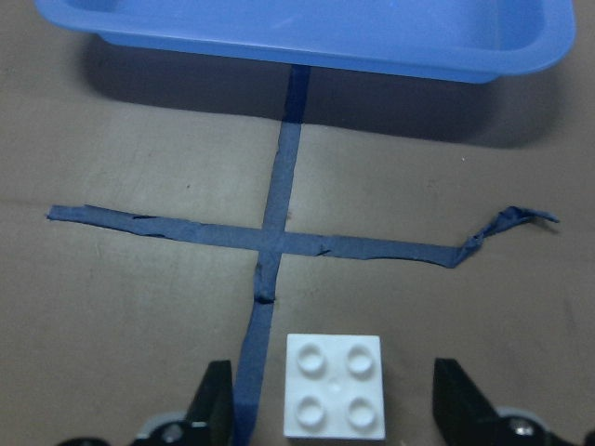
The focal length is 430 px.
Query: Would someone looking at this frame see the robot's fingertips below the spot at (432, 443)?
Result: no
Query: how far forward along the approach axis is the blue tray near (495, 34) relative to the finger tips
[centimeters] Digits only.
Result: 8.8
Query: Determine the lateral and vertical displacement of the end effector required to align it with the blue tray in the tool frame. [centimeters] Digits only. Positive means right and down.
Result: (9.4, -15.4)
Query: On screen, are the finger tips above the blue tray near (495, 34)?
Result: no
